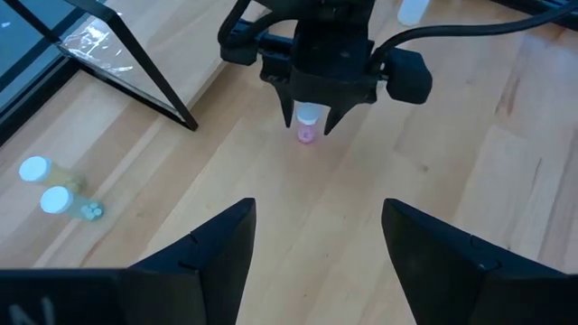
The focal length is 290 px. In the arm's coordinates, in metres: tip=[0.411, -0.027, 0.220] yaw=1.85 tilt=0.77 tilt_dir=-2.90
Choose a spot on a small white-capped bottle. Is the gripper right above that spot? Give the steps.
Small white-capped bottle: at (60, 201)
Where the gripper would land: (294, 268)
Error right in the image ≈ -0.228 m
Error up in the image ≈ 0.054 m
Image right, in the arm's axes = (cos(yaw), sin(yaw)) = (cos(1.85), sin(1.85)) = (-0.276, 0.961)
Image up, in the arm's axes = (-sin(yaw), cos(yaw)) = (-0.961, -0.276)
Move = error right × image right + error up × image up = -0.228 × (-0.276, 0.961) + 0.054 × (-0.961, -0.276) = (0.011, -0.234) m
Goal = tip + move = (0.411, -0.027) + (0.011, -0.234) = (0.422, -0.261) m
Length of the move = √(0.011² + (-0.234)²) = 0.234 m
Lined up (within 0.02 m)? 0.234 ≥ 0.02, so no
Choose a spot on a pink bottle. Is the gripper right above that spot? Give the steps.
Pink bottle: at (303, 127)
Where the gripper would land: (294, 268)
Error right in the image ≈ 0.009 m
Error up in the image ≈ 0.148 m
Image right, in the arm's axes = (cos(yaw), sin(yaw)) = (cos(1.85), sin(1.85)) = (-0.276, 0.961)
Image up, in the arm's axes = (-sin(yaw), cos(yaw)) = (-0.961, -0.276)
Move = error right × image right + error up × image up = 0.009 × (-0.276, 0.961) + 0.148 × (-0.961, -0.276) = (-0.145, -0.032) m
Goal = tip + move = (0.411, -0.027) + (-0.145, -0.032) = (0.266, -0.059) m
Length of the move = √((-0.145)² + (-0.032)²) = 0.148 m
Lined up (within 0.02 m)? 0.148 ≥ 0.02, so no
